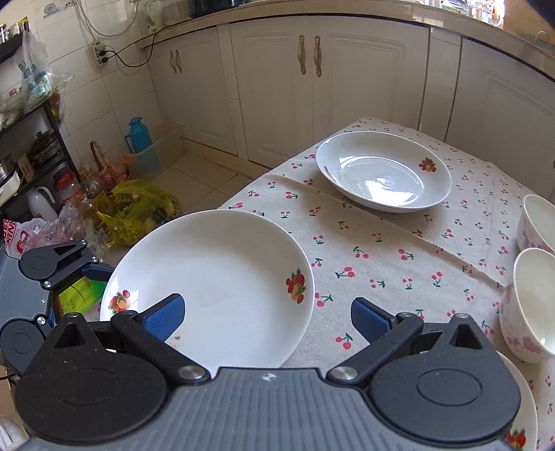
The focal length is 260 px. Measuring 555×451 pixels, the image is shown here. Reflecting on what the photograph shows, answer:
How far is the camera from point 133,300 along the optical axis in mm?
212

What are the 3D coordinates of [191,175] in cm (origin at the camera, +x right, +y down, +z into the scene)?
(-44.5, -36.0, 140.9)

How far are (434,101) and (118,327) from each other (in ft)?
2.51

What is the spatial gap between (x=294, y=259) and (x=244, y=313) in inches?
2.35

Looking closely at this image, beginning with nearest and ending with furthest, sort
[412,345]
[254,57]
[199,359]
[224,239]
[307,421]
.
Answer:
[307,421]
[412,345]
[199,359]
[224,239]
[254,57]

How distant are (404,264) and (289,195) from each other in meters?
0.16

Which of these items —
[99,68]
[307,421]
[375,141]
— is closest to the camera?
[307,421]

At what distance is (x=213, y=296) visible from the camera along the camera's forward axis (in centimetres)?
21.8

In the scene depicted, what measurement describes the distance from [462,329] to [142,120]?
1855 mm

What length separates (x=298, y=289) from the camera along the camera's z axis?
19.4 cm

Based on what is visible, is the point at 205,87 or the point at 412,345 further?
the point at 205,87

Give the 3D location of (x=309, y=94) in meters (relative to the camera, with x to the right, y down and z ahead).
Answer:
(0.138, -0.489, 0.777)

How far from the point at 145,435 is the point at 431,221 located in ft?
1.03

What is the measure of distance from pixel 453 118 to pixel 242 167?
3.344ft

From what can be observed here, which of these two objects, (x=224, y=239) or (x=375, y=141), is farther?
(x=375, y=141)

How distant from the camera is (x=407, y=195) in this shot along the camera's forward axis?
0.946ft

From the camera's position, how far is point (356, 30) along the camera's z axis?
0.51 m

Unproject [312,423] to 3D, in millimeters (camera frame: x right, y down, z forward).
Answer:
(8, 36, 40)

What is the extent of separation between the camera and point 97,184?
3.440 ft

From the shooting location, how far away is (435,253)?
223mm

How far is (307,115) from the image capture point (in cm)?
84.0

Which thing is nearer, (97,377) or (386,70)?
(97,377)

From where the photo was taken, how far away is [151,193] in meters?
0.99
